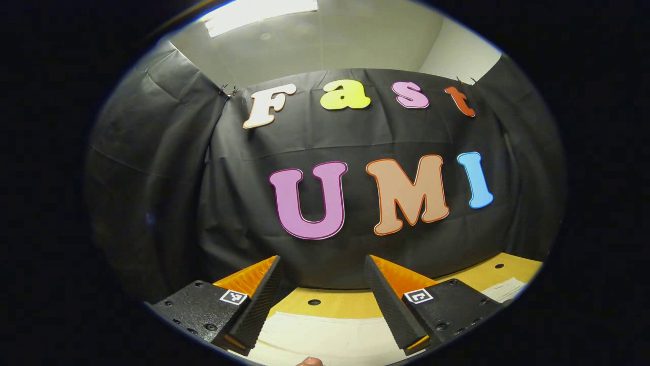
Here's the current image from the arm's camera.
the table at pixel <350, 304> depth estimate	46.9 cm
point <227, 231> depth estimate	61.3 cm
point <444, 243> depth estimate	47.4 cm
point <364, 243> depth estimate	55.2 cm
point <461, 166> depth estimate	50.4 cm
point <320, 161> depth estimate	60.7 cm
